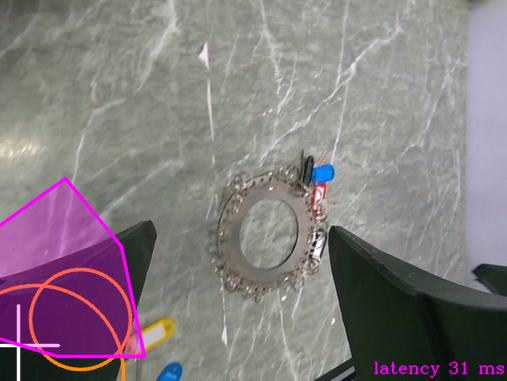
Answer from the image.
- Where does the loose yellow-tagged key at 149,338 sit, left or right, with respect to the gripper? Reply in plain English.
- With the gripper as reference, the loose yellow-tagged key at 149,338 sits to the left.
